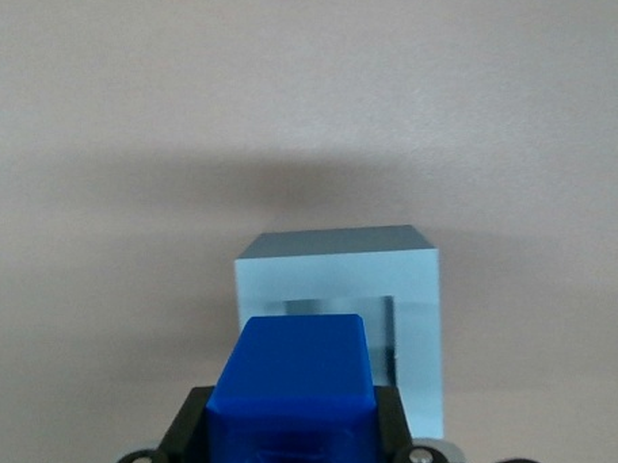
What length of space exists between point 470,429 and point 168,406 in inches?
7.38

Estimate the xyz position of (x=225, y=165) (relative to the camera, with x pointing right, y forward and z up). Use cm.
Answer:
(-4.8, 30.6, 3.9)

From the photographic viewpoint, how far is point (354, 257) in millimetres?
228

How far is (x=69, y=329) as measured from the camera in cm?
32.4

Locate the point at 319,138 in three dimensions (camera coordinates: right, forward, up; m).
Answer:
(0.006, 0.302, 0.054)

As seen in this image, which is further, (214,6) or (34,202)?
(34,202)

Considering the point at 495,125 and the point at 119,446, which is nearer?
the point at 495,125

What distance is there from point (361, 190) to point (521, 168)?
0.309ft

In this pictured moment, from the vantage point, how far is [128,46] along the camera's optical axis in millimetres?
300

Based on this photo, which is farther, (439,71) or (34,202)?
(34,202)

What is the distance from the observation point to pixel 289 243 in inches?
10.58

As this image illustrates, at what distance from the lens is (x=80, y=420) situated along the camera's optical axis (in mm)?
332

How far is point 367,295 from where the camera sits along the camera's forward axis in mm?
231

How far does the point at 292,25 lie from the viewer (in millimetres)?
294

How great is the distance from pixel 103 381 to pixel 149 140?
151 mm

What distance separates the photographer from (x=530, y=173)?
0.298m

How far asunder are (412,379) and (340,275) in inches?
2.32

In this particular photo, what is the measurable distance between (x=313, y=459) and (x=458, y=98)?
22.5 centimetres

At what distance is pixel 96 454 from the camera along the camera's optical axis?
334mm

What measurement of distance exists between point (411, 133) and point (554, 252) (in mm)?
111

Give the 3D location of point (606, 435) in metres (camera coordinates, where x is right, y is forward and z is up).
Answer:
(0.185, 0.317, -0.127)
